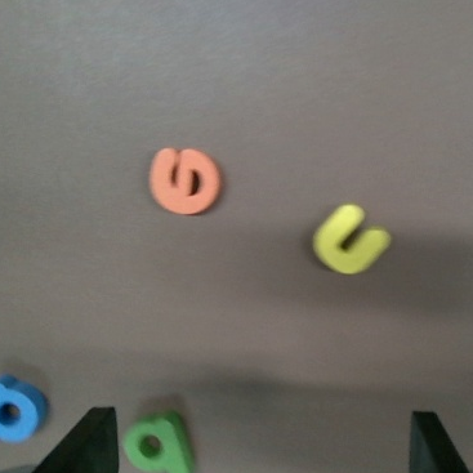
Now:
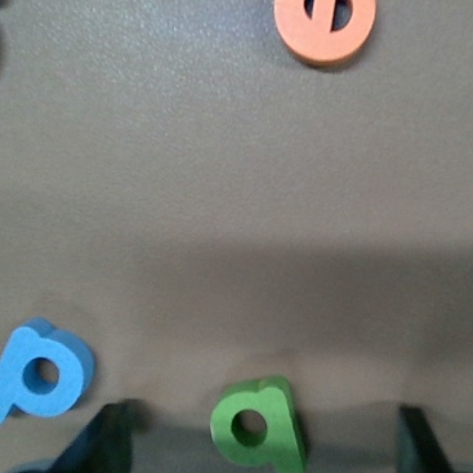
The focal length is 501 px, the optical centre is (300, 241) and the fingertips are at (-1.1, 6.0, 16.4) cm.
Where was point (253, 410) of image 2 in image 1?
[152, 435]
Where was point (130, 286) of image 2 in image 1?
[68, 354]
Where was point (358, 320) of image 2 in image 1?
[222, 372]
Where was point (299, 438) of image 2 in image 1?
[186, 452]
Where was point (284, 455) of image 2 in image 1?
[174, 464]
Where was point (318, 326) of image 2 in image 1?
[196, 378]
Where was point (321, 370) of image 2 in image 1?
[200, 406]
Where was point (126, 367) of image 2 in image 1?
[68, 407]
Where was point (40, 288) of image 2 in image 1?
[6, 355]
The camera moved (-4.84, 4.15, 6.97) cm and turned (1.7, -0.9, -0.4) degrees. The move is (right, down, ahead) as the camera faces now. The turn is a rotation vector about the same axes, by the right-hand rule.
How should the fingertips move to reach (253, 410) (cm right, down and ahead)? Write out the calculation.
Match in image 1: (152, 435)
Lens distortion: small
With the camera's turn undone = (152, 435) rotated by (-1.7, 0.9, 0.4) degrees = (157, 450)
Parallax in x = 157 − 253 = -96 px
Pixels from centre = 157 − 300 = -143 px
Depth = (focal length × move right − pixels from centre × move ahead) ÷ parallax = (501 × (-4.84) − (-143) × 6.97) ÷ (-96) = (-2424.84 − (-996.71)) ÷ (-96) = -1428.13 ÷ (-96) = 14.9 cm
Right of the camera = (x − centre x) × depth ÷ focal length = (253 − 300) × 14.9 ÷ 501 = -1.4 cm
Down from the camera = (y − centre y) × depth ÷ focal length = (410 − 241) × 14.9 ÷ 501 = 5.0 cm
From the fingertips = (right, down, depth) − fingertips = (-1.4, 5.0, 14.9) − (-1.1, 6.0, 16.4) = (-0.3, -1.0, -1.5) cm
Between the fingers? maybe
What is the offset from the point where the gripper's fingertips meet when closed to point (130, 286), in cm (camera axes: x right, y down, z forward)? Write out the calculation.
Match in image 1: (68, 354)
Lens distortion: small
With the camera's turn undone = (68, 354) rotated by (-1.7, 0.9, 0.4) degrees = (75, 367)
Parallax in y = 367 − 286 = 81 px
Pixels from centre = 367 − 241 = 126 px
Depth = (focal length × move down − pixels from centre × move ahead) ÷ parallax = (501 × 4.15 − 126 × 6.97) ÷ 81 = (2079.15 − 878.22) ÷ 81 = 1200.93 ÷ 81 = 14.8 cm
Right of the camera = (x − centre x) × depth ÷ focal length = (130 − 300) × 14.8 ÷ 501 = -5.0 cm
Down from the camera = (y − centre y) × depth ÷ focal length = (286 − 241) × 14.8 ÷ 501 = 1.3 cm
From the fingertips = (right, down, depth) − fingertips = (-5.0, 1.3, 14.8) − (-1.1, 6.0, 16.4) = (-3.9, -4.7, -1.6) cm
Between the fingers? no
